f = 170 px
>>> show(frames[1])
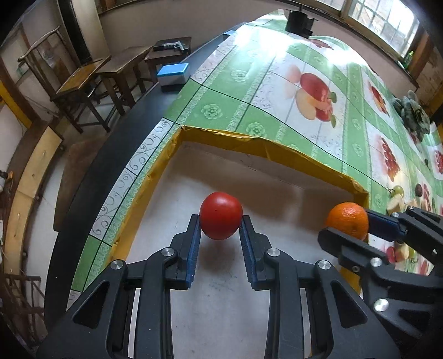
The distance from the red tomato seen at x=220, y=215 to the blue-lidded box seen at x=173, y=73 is 20 centimetres.
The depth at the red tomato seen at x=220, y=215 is 11 centimetres.
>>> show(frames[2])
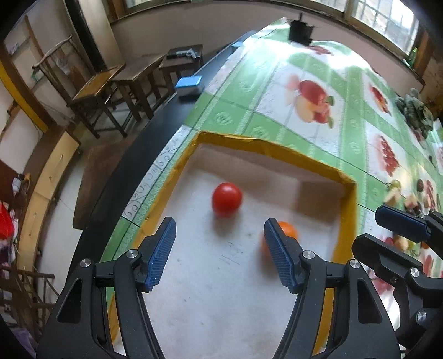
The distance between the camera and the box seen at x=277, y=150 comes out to 16 centimetres.
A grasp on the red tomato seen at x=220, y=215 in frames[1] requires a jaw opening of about 3 centimetres.
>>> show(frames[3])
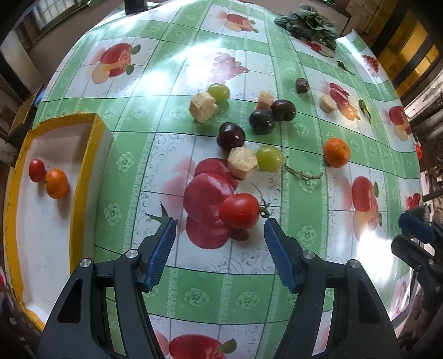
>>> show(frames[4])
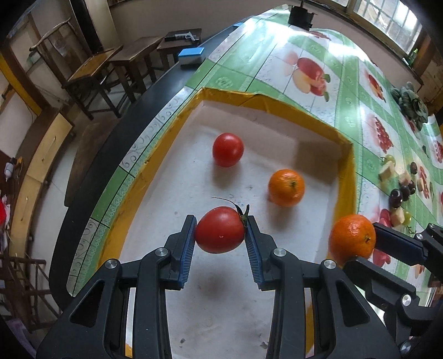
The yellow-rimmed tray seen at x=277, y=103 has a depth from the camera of 16 centimetres.
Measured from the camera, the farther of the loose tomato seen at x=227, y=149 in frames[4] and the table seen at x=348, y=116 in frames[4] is the table.
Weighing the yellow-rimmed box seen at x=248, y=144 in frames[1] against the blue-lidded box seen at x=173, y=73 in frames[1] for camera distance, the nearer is the yellow-rimmed box.
